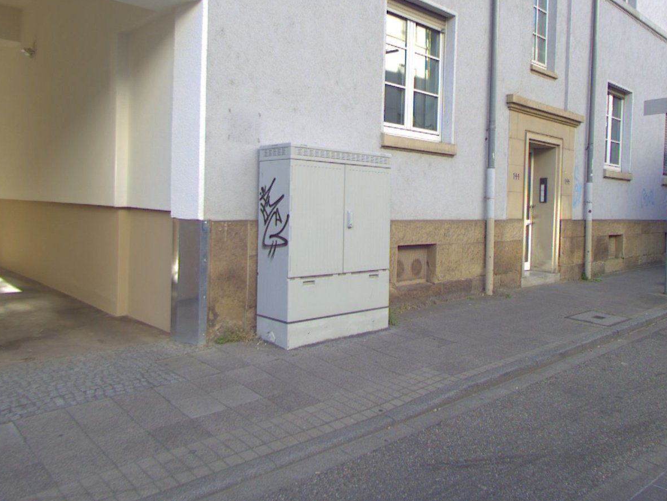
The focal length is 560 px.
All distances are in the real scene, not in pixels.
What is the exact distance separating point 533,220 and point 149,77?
23.9 feet

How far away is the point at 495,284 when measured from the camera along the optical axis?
847cm

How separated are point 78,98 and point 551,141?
752cm

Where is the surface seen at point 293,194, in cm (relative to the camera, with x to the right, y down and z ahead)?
(-36, -49, 511)

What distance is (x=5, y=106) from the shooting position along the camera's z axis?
9534 millimetres

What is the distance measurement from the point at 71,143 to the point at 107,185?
1350 mm

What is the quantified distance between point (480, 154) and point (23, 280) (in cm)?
705

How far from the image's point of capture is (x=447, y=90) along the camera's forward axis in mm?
7647

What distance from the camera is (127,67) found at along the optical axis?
20.1ft

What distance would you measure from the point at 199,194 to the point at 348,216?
1480 mm

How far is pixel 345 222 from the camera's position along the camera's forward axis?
219 inches

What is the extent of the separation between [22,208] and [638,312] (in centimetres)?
948

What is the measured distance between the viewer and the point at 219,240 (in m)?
5.21

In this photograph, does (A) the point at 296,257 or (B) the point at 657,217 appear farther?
(B) the point at 657,217

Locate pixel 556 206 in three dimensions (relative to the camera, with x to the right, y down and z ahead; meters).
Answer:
(4.01, -0.77, 9.98)

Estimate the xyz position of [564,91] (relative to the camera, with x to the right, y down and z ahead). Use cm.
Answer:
(419, -276, 990)

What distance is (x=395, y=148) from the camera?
6822 mm

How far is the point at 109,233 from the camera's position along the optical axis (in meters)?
6.54

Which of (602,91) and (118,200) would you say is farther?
(602,91)

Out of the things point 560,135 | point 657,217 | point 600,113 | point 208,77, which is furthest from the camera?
point 657,217

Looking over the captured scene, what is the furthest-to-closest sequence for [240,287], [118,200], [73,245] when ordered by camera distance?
[73,245]
[118,200]
[240,287]

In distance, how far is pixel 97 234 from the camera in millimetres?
6806

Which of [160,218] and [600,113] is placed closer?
[160,218]
